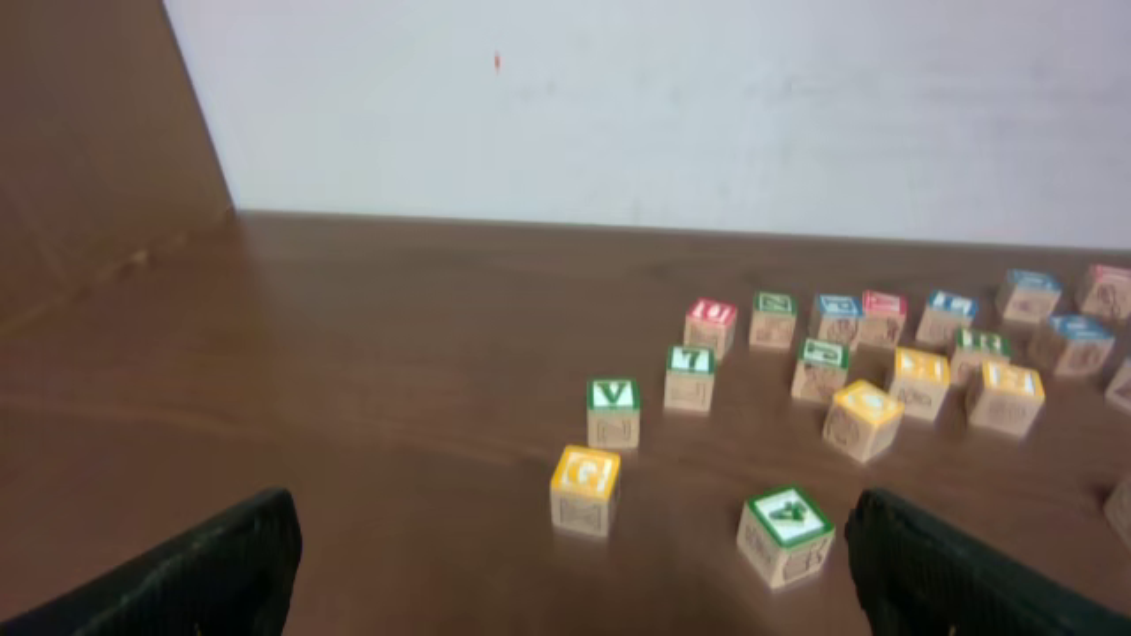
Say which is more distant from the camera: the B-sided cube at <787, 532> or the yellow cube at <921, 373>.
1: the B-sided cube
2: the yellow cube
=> 2
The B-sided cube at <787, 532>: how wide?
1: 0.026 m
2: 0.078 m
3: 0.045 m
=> 3
